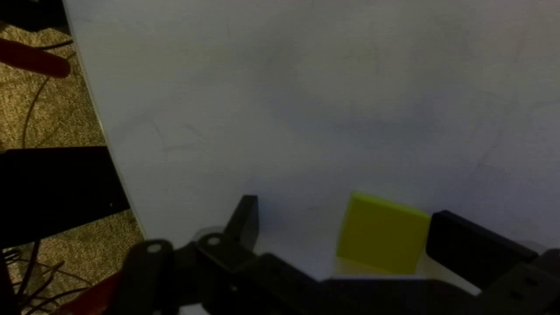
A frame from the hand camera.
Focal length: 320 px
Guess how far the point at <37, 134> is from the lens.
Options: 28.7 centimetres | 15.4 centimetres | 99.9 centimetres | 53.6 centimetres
99.9 centimetres
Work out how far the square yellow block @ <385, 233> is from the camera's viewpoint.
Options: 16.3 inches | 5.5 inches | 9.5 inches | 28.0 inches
5.5 inches
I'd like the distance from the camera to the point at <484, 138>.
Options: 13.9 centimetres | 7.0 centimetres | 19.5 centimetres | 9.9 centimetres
13.9 centimetres
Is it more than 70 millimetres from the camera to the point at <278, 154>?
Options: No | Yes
Yes
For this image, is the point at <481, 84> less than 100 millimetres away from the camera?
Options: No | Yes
No
